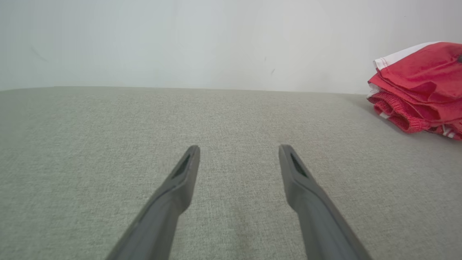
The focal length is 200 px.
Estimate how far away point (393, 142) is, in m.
0.262
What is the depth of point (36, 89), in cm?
31.0
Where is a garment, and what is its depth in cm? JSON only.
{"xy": [433, 88], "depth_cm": 28.6}
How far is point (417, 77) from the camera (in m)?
0.300
